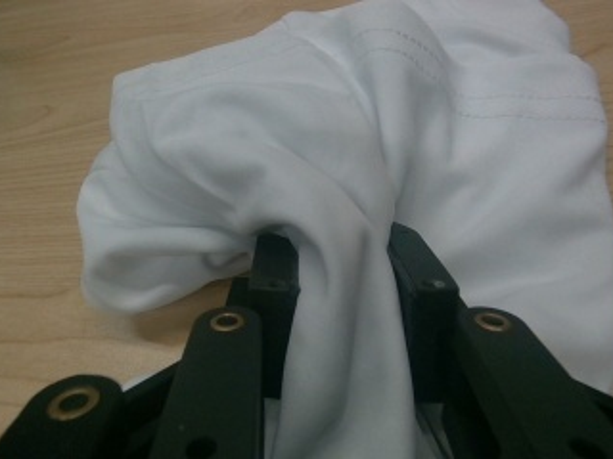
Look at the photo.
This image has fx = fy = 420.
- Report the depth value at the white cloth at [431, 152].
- 10 centimetres
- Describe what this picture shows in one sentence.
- A black two-fingered gripper is closed around a bunched-up piece of white fabric on a light wood-grain surface.
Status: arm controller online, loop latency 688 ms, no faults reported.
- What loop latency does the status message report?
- 688 ms
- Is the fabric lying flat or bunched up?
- It is bunched up between the gripper's fingers.
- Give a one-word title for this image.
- Grasp
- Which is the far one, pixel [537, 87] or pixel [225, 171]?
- pixel [537, 87]
